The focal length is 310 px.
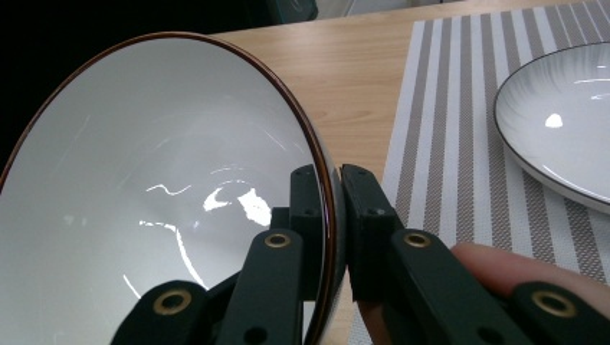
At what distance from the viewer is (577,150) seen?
0.778 ft

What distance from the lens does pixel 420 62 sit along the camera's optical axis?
37.4 centimetres

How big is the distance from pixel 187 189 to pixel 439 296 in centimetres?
15.1

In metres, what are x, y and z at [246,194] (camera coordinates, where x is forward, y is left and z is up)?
(0.167, 0.031, -0.012)

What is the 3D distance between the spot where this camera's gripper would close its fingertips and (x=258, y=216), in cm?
6.2

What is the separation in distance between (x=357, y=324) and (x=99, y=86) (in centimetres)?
20.4

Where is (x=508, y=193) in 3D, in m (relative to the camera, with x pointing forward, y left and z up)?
(0.234, -0.154, -0.016)

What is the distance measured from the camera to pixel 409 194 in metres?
0.26

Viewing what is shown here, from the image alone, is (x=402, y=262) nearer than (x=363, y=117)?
Yes

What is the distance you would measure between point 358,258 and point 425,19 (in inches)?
18.10

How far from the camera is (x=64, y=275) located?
0.542 feet

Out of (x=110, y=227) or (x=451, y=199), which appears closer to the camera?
(x=110, y=227)

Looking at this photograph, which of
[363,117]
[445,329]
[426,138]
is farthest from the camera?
[363,117]

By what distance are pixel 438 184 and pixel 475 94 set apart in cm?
12.3

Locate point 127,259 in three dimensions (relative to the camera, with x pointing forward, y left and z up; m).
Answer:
(0.173, 0.099, -0.049)

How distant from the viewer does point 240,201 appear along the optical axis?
0.549ft

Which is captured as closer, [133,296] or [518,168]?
[133,296]

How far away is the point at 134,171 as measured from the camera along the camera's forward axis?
17.7 centimetres

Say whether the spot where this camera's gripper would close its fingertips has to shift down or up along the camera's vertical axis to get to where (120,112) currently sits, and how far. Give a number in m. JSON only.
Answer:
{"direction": "up", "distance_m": 0.038}

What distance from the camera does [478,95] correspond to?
1.021 ft

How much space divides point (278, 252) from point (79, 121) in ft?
0.51

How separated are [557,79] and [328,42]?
0.29 metres

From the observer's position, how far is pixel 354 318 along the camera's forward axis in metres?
0.21

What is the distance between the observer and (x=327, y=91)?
1.274 ft

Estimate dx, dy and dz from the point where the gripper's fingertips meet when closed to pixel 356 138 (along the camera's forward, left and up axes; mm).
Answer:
(206, -44, 41)

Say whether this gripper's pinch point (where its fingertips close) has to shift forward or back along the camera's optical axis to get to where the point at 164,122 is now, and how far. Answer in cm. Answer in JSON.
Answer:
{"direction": "forward", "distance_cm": 5.9}

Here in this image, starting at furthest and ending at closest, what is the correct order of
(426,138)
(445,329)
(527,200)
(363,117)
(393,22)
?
(393,22)
(363,117)
(426,138)
(527,200)
(445,329)
